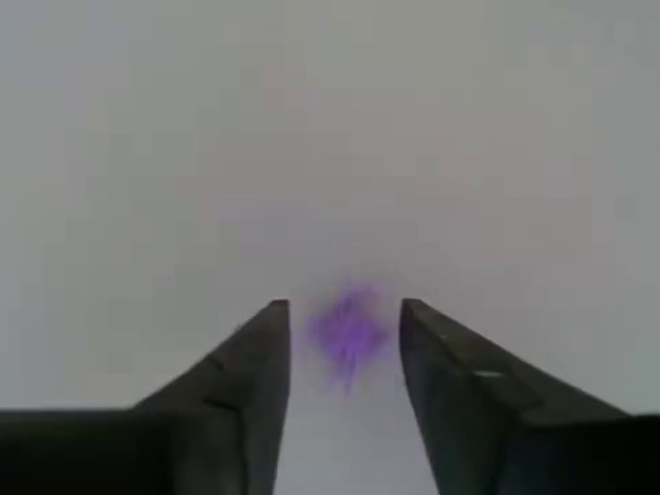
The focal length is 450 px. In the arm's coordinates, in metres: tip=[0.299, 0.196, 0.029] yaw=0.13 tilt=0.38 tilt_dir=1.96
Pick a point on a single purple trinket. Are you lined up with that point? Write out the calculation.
Single purple trinket: pixel (347, 337)
Going straight down, the gripper lands at: (349, 307)
Error right in the picture: about 0.000 m
Error up in the picture: about -0.009 m
Picture right, in the arm's axes = (cos(yaw), sin(yaw)) = (cos(0.13), sin(0.13)) = (0.992, 0.130)
Picture up, in the arm's axes = (-sin(yaw), cos(yaw)) = (-0.130, 0.992)
Move = error right * picture right + error up * picture up = 0.000 * (0.992, 0.130) + (-0.009) * (-0.130, 0.992) = (0.001, -0.009) m
Goal = tip + move = (0.299, 0.196) + (0.001, -0.009) = (0.300, 0.187) m
Length of the move = sqrt(0.001^2 + (-0.009)^2) = 0.009 m
Lined up (within 0.02 m)? 0.009 < 0.02, so yes
